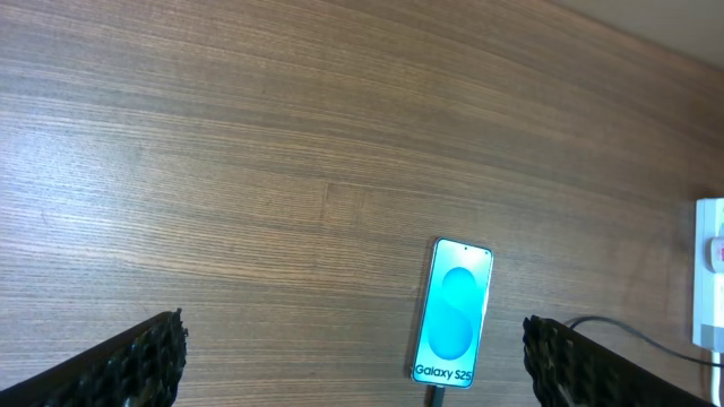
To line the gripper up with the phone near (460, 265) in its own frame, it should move 10.5 cm right and 15.7 cm down.
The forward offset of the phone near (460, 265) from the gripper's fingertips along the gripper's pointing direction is 25.1 cm.
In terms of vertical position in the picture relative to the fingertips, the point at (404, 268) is further up.
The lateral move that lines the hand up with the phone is 10.5 cm right.
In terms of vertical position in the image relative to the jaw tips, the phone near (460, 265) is further up.
